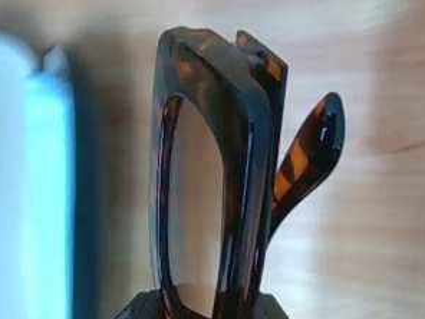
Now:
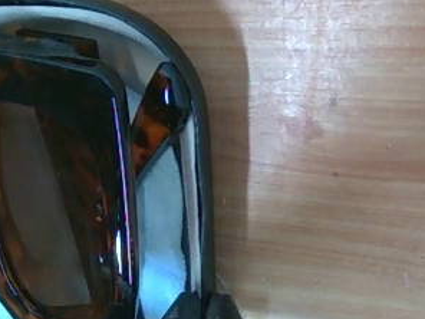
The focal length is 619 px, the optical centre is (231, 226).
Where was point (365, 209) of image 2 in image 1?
hidden
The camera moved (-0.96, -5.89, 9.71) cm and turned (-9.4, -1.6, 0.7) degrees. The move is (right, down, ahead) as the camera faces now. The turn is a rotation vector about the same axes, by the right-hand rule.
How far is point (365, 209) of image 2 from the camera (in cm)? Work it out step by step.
Same point in image 1: hidden, so can't triangulate
Depth by eye ≈ 12.5 cm
